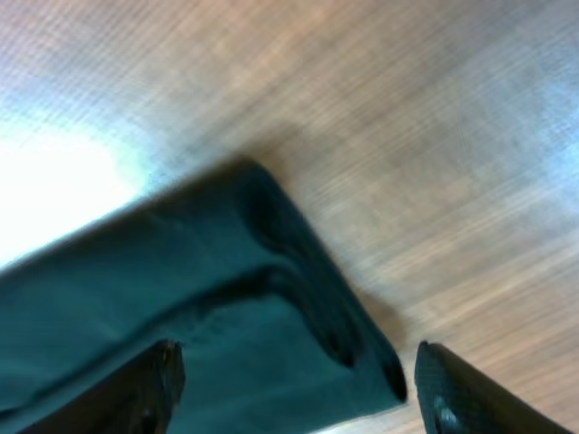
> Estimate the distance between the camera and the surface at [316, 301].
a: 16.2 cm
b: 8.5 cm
a
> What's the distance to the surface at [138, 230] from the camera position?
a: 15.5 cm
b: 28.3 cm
a
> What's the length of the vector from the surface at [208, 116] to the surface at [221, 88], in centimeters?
1.1 cm
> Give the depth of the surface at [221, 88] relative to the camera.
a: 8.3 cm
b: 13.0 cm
b
